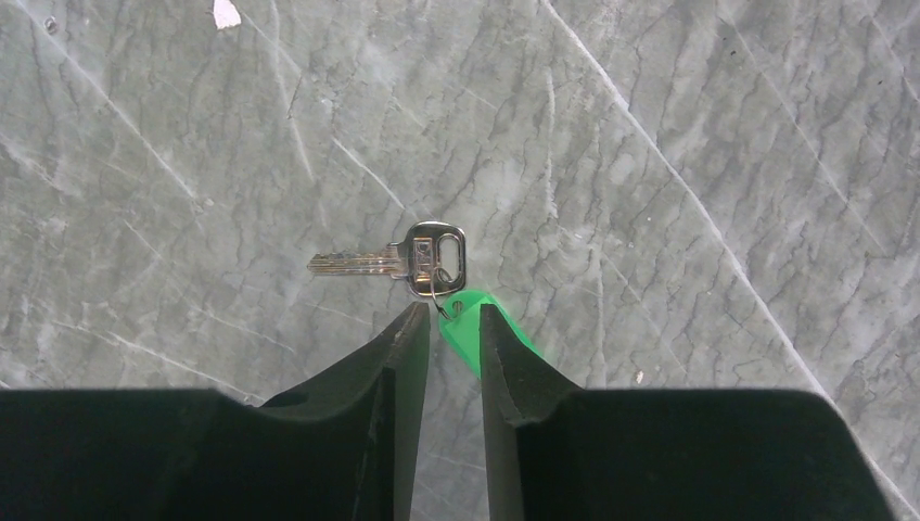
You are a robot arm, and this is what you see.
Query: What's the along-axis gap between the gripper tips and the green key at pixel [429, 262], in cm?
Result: 2cm.
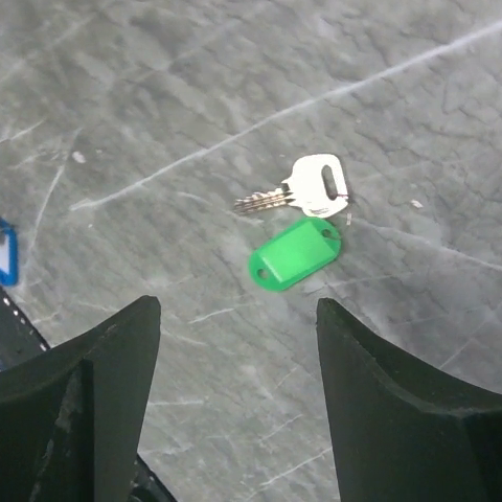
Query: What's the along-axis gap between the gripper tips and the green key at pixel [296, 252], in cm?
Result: 4cm.
